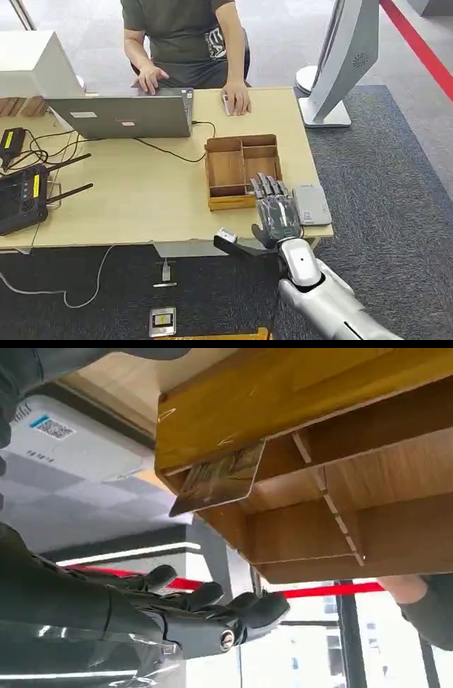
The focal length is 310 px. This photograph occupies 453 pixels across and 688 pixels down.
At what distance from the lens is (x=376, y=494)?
0.859 feet

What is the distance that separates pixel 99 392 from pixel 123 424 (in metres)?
0.031

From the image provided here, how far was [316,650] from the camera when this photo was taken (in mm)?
3384

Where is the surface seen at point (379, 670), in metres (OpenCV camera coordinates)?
(1.476, 1.477, 3.014)

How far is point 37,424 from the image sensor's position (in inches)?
8.37

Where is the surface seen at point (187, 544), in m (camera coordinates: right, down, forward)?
(-0.405, 0.275, 3.161)

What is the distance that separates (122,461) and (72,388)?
7.3 centimetres

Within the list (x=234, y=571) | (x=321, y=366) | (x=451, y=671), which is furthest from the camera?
(x=451, y=671)

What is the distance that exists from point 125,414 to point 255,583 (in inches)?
57.32

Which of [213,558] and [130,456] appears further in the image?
[213,558]

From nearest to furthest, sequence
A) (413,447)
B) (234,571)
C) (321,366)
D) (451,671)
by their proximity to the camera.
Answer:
(321,366) → (413,447) → (234,571) → (451,671)

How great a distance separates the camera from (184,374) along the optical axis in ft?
0.711

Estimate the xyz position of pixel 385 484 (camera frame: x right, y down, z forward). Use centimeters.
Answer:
(12.7, -2.6, 25.3)

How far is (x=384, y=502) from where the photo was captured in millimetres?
270

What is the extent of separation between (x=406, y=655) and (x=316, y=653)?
2.775ft

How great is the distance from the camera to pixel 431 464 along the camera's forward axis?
23.1 cm

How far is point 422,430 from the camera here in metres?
0.157

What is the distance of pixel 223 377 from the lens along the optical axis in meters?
0.200

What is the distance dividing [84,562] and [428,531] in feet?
12.871

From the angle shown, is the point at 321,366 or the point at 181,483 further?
the point at 181,483

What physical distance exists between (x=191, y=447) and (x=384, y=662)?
11.564 ft

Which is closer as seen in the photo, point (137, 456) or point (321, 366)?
point (321, 366)

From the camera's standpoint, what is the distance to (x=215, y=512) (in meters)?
0.267
